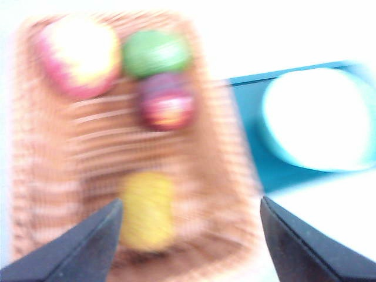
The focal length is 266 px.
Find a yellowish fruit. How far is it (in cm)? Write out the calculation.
Position in the image: (147, 210)
Edge pixels: (147, 172), (147, 251)
Size in pixels = 251 - 172 = 79 px
Physical size ≈ 6.8 cm
Depth = focal length * physical size / size in pixels = 266 * 6.8 / 79 = 22.9 cm
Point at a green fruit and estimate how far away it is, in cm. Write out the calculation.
Position in the image: (156, 54)
Edge pixels: (123, 58), (186, 45)
Size in pixels = sqrt((186 - 123)^2 + (58 - 45)^2) = 64 px
Physical size ≈ 7.0 cm
Depth = focal length * physical size / size in pixels = 266 * 7.0 / 64 = 29.1 cm
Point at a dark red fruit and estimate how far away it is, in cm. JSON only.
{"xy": [167, 102], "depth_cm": 25.7}
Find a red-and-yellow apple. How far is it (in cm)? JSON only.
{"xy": [79, 55], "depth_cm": 24.9}
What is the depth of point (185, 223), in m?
0.274
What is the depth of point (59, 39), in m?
0.247
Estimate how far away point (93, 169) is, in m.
0.278
